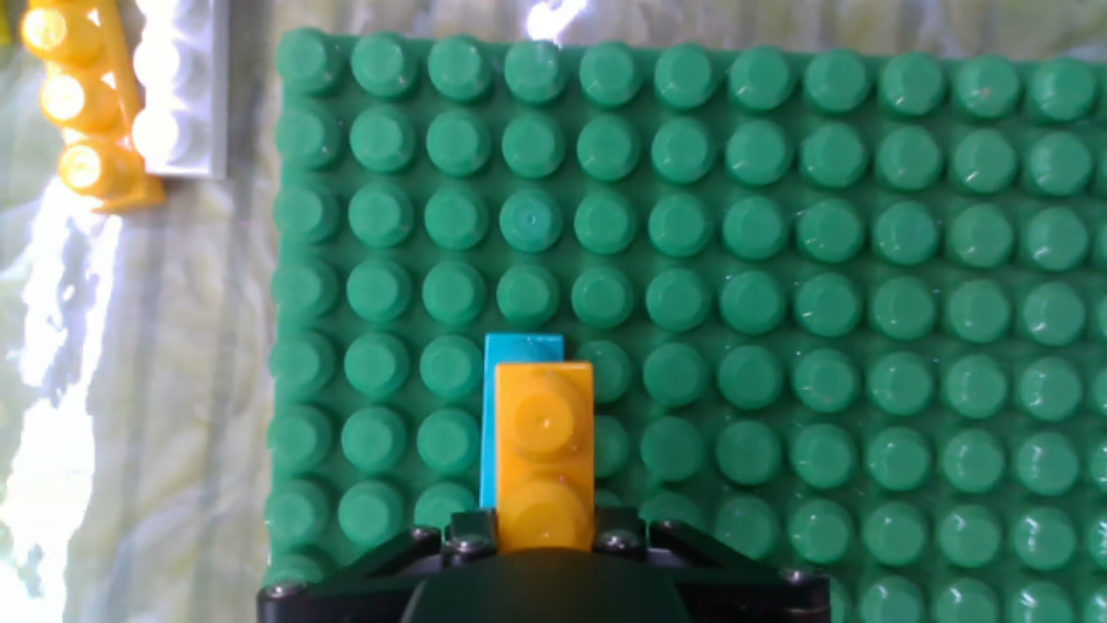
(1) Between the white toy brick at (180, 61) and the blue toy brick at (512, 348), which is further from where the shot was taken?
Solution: The white toy brick
